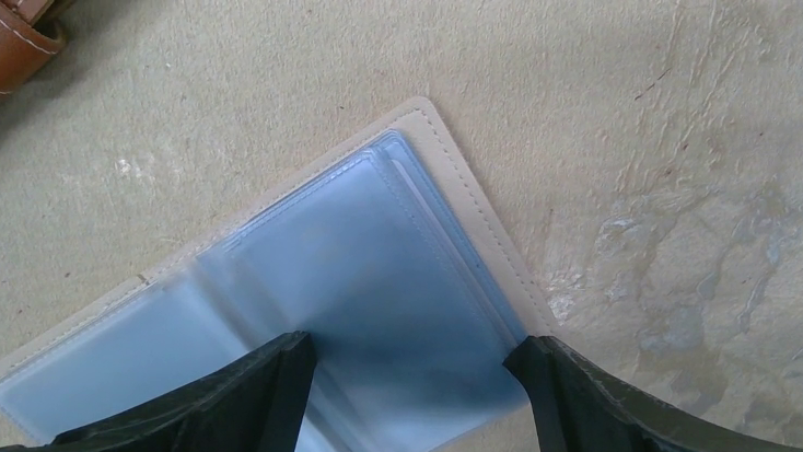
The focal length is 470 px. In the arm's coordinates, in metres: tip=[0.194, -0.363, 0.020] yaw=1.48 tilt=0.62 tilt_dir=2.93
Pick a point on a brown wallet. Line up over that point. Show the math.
Brown wallet: at (19, 38)
Spot straight below the gripper: (417, 335)
Gap right in the image ≈ -0.094 m
Gap up in the image ≈ 0.084 m
Image right, in the arm's axes = (cos(yaw), sin(yaw)) = (cos(1.48), sin(1.48)) = (0.091, 0.996)
Image up, in the arm's axes = (-sin(yaw), cos(yaw)) = (-0.996, 0.091)
Move = gap right × image right + gap up × image up = -0.094 × (0.091, 0.996) + 0.084 × (-0.996, 0.091) = (-0.092, -0.086) m
Goal = tip + move = (0.194, -0.363) + (-0.092, -0.086) = (0.102, -0.449) m
Distance to move = √((-0.092)² + (-0.086)²) = 0.126 m
Lined up before the move (within 0.02 m)? 0.126 ≥ 0.02, so no
